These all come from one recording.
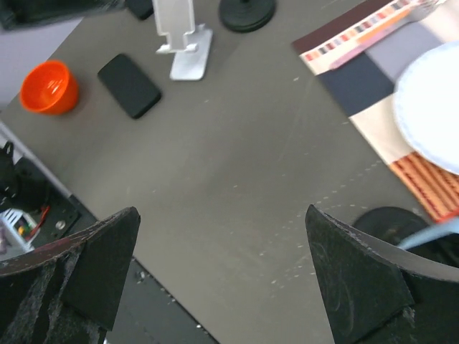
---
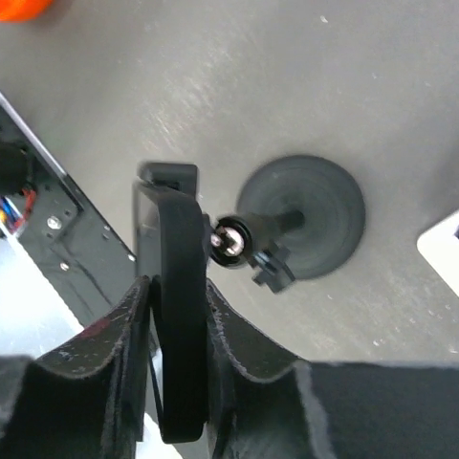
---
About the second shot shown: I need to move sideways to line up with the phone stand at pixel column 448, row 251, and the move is twenty-one centimetres right.
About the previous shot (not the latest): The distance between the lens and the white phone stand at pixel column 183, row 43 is forty-seven centimetres.
